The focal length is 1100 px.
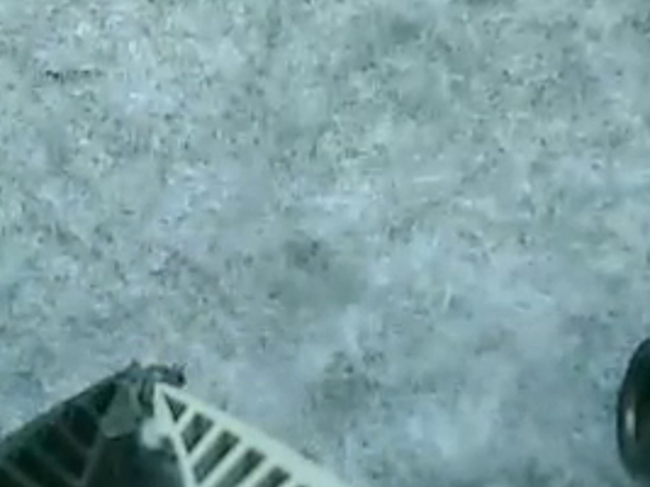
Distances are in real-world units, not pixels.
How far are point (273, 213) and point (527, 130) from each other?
4.0cm

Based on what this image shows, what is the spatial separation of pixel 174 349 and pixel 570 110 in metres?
0.07

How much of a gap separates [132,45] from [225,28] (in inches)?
0.59

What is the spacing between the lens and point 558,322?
162 millimetres

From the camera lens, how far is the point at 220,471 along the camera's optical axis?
3.98 inches

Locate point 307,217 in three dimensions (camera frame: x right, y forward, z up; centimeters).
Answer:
(-0.3, 16.4, 0.4)

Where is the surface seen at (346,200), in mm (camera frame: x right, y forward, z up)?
(3, 165, 6)

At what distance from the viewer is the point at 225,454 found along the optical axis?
108mm

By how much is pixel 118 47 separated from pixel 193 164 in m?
0.02

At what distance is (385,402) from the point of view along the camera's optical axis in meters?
0.16

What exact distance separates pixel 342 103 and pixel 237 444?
76 millimetres

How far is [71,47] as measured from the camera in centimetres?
17.0

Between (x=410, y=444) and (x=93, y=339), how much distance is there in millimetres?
48

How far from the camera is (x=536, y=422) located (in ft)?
0.52

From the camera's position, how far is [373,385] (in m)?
0.16

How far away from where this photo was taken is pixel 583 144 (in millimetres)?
170

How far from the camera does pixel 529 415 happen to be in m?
0.16

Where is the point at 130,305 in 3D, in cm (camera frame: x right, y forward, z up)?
(-2.9, 15.9, -0.9)
